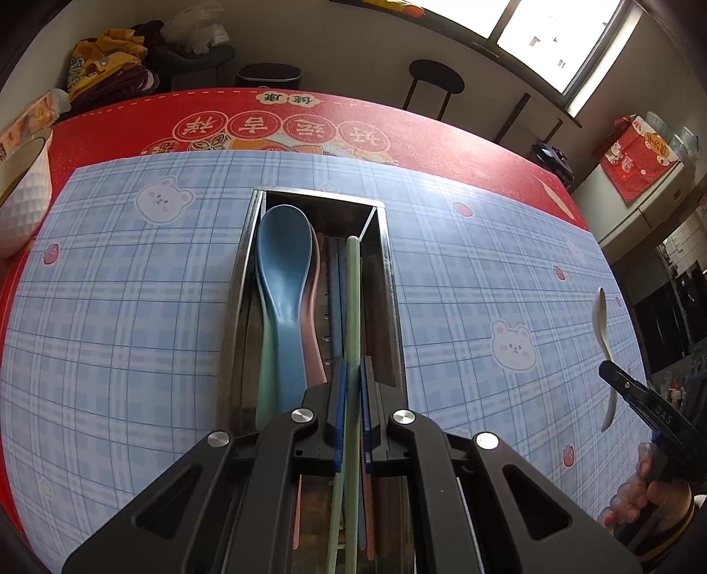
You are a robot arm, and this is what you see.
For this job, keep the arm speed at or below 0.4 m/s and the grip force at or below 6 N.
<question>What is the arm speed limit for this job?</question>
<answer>0.4 m/s</answer>
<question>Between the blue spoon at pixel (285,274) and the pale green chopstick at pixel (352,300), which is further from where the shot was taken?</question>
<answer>the blue spoon</answer>
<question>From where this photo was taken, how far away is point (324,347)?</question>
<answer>roughly 6.9 inches</answer>
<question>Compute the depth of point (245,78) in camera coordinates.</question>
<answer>roughly 25.1 inches</answer>
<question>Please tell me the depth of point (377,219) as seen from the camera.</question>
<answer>roughly 7.4 inches</answer>
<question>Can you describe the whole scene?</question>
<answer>A gripper is over a long metal tray holding colored spoons and chopsticks, on a table with a blue plaid cover over a red cloth. On the right, a hand holds another gripper with a light-colored spoon. Stools, a window and some household items are in the background.</answer>
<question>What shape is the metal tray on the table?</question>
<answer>Long and rectangular</answer>
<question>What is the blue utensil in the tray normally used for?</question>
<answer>It is a spoon, used for scooping up and eating food.</answer>
